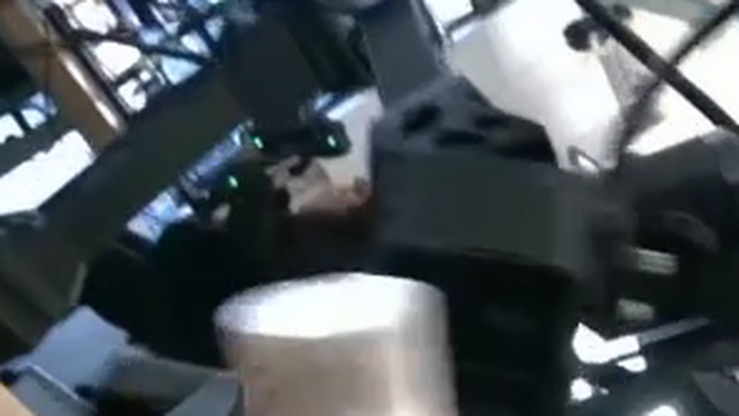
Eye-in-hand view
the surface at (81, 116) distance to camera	1591 mm
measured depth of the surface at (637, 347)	256 mm
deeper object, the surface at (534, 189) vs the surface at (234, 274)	The surface at (234, 274)
